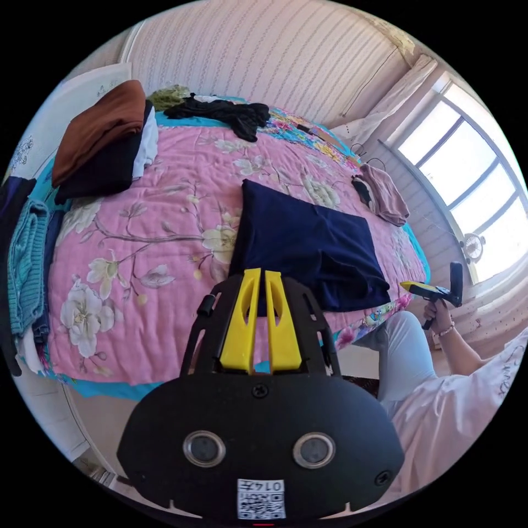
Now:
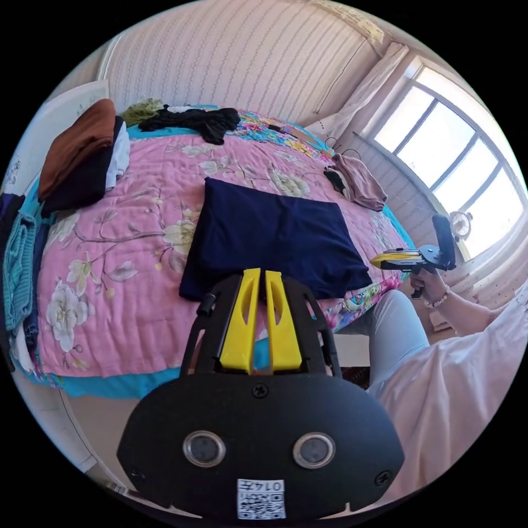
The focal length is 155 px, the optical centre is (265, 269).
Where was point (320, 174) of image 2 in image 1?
[348, 183]
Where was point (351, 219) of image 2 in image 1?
[376, 234]
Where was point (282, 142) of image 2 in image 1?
[311, 145]
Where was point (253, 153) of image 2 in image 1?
[286, 155]
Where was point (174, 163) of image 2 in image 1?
[207, 158]
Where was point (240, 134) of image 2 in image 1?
[270, 132]
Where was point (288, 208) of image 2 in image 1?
[323, 220]
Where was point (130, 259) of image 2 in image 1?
[165, 263]
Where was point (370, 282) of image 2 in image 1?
[389, 300]
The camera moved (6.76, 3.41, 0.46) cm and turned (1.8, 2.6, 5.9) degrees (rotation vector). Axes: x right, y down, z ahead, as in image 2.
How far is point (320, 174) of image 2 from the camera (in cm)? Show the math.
Match in image 1: (348, 183)
Lens distortion: too large to triangulate
Depth by eye ~ 70.6 cm
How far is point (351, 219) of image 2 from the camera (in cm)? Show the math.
Match in image 1: (376, 234)
Lens distortion: too large to triangulate
Depth by eye ~ 57.4 cm
